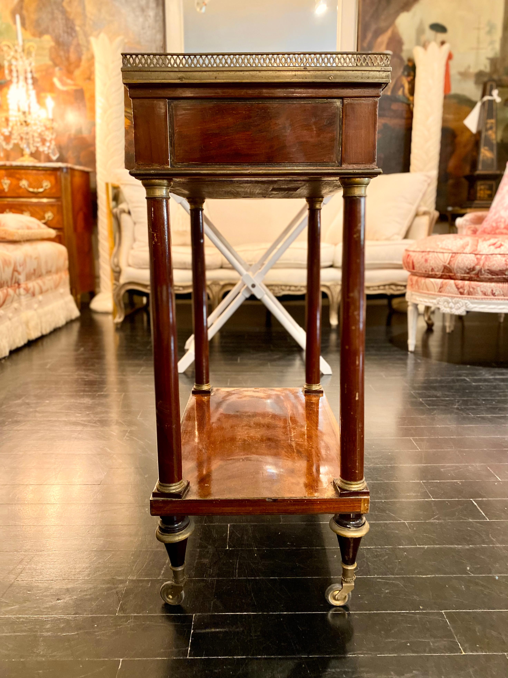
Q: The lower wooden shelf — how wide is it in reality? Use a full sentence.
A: From the image, the width of the lower wooden shelf is estimated at 0.28 m.
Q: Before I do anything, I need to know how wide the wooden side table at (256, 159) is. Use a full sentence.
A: The span of the wooden side table at (256, 159) from edge to edge is 0.32 m.
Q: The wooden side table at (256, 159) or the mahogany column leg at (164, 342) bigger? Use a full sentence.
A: In the comparison of the wooden side table at (256, 159) and the mahogany column leg at (164, 342), the larger is the wooden side table.
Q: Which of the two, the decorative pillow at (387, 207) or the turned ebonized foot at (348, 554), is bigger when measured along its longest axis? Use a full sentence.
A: In actual size, the bigger of the turned ebonized foot at (348, 554) and the decorative pillow at (387, 207) is the decorative pillow.
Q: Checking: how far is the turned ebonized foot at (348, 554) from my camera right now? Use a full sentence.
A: The turned ebonized foot at (348, 554) is at a depth of 1.29 m.
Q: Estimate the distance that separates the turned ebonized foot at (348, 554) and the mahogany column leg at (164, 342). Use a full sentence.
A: The mahogany column leg at (164, 342) lies at a distance from the turned ebonized foot at (348, 554) of about 0.45 m.
